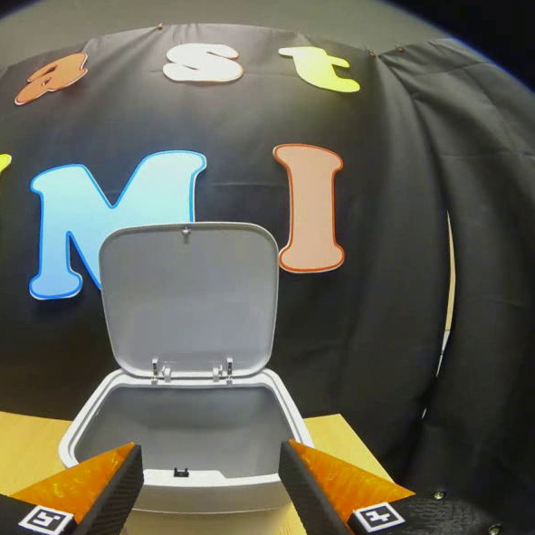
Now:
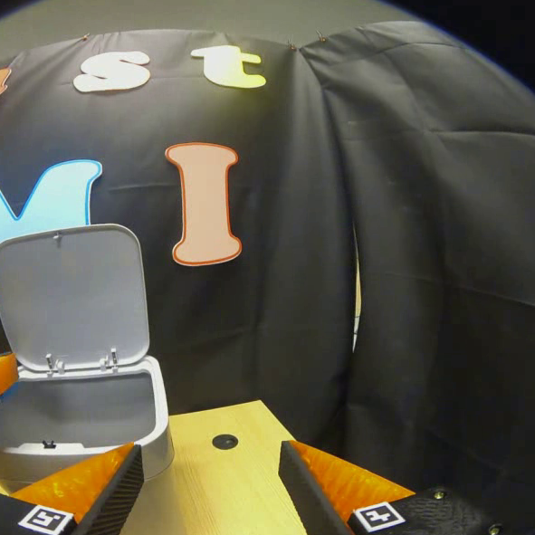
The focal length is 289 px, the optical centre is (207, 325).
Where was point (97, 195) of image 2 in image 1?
[201, 189]
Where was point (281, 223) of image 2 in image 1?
[383, 234]
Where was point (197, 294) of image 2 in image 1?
[296, 303]
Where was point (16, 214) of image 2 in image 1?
[111, 202]
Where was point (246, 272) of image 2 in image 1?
[345, 283]
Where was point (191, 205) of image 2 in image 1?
[298, 209]
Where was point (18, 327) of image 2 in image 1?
[125, 326]
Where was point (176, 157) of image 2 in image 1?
[283, 156]
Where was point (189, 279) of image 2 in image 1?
[291, 286]
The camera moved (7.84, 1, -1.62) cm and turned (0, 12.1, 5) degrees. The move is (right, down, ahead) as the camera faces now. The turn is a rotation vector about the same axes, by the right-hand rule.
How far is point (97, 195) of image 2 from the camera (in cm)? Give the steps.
Same point in image 1: (201, 189)
Lens distortion: too large to triangulate
Estimated depth ~ 47.2 cm
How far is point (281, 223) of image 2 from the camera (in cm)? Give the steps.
Same point in image 1: (383, 234)
Lens distortion: too large to triangulate
Estimated depth ~ 60.1 cm
